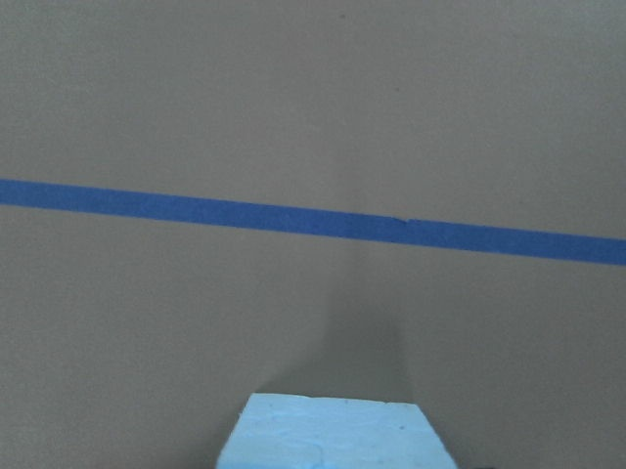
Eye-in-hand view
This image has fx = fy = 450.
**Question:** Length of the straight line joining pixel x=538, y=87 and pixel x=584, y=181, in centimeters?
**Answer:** 4.1 centimeters.

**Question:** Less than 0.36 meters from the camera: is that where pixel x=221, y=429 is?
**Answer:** Yes.

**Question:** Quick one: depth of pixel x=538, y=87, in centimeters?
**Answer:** 17.8 centimeters.

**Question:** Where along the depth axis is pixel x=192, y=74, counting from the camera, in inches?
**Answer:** 7.1 inches.

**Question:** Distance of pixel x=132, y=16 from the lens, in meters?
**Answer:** 0.181 meters.

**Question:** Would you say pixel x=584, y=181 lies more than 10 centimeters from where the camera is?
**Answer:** Yes.

